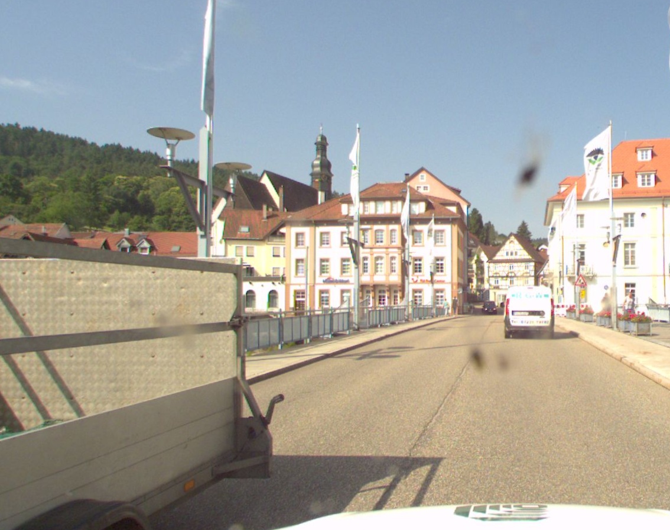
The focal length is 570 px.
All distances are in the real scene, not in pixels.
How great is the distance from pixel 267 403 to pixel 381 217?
60.3 m

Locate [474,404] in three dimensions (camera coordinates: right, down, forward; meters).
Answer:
(1.81, 1.80, 7.22)

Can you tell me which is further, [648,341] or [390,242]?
[390,242]

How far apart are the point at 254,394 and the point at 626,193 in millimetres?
50591

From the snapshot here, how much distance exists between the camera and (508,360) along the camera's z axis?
11957 mm

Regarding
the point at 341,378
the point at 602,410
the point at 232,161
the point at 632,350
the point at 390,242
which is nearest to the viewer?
the point at 602,410

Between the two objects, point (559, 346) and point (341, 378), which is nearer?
point (341, 378)

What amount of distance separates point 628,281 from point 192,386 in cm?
5014

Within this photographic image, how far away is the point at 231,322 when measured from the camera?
429cm

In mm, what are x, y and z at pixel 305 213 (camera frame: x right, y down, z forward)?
(-2774, -5761, 69123)

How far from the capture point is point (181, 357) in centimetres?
443

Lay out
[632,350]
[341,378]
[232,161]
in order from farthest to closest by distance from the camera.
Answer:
[232,161], [632,350], [341,378]

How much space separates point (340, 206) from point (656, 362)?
195 ft

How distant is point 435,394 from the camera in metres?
8.17

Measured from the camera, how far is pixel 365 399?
312 inches

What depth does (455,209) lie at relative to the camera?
215 ft

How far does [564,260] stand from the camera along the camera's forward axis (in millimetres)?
49070

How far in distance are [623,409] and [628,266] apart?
4562cm

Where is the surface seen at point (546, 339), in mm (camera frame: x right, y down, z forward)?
(6791, 2398, 17527)

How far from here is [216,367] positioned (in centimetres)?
431

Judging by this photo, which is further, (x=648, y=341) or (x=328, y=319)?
(x=328, y=319)

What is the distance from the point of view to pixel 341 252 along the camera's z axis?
66.2m

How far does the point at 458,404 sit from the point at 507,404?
25.5 inches
